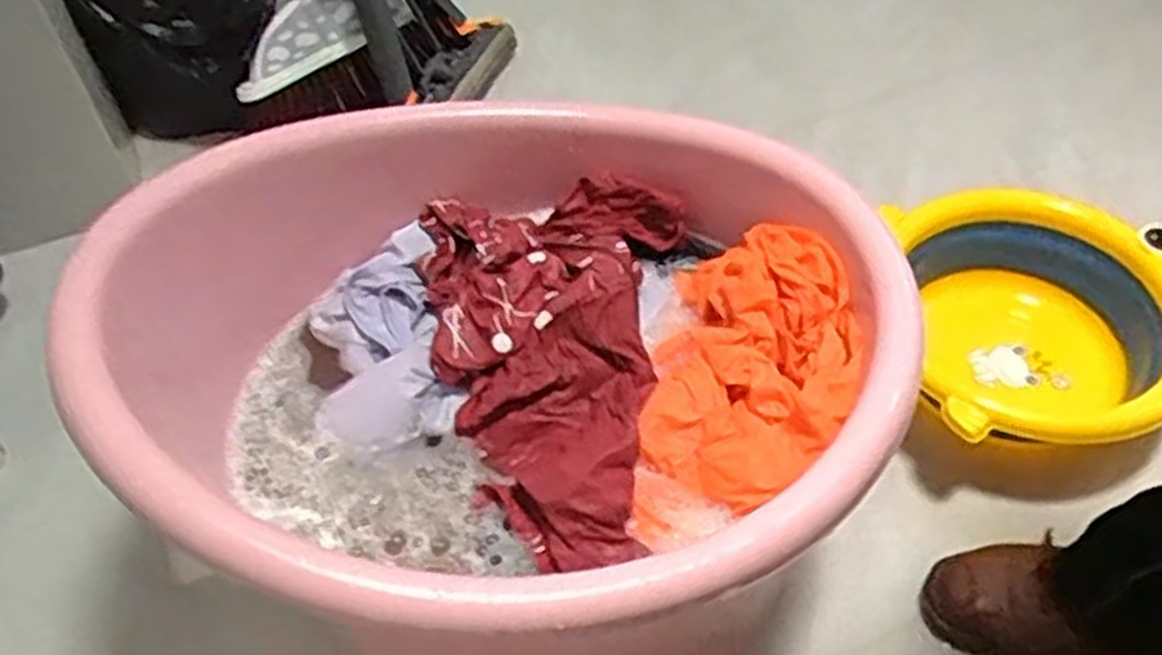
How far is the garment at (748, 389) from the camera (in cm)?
68.3
